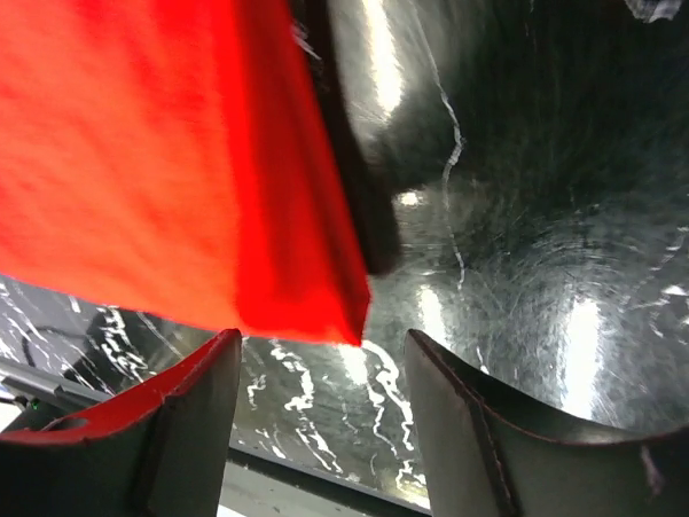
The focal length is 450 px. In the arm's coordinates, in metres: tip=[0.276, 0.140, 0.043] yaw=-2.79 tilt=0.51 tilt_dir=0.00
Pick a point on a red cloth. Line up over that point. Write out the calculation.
Red cloth: at (145, 165)
Going straight down, the gripper lands at: (330, 326)
Gap right in the image ≈ -0.072 m
Gap up in the image ≈ 0.044 m
Image right, in the arm's axes = (cos(yaw), sin(yaw)) = (cos(-2.79), sin(-2.79)) = (-0.939, -0.344)
Image up, in the arm's axes = (-sin(yaw), cos(yaw)) = (0.344, -0.939)
Move = gap right · image right + gap up · image up = -0.072 · (-0.939, -0.344) + 0.044 · (0.344, -0.939) = (0.083, -0.017) m
Target = tip + move = (0.276, 0.140) + (0.083, -0.017) = (0.359, 0.123) m
Length of the move = √(0.083² + (-0.017)²) = 0.085 m
Lined up already (within 0.02 m)? 0.085 ≥ 0.02, so no
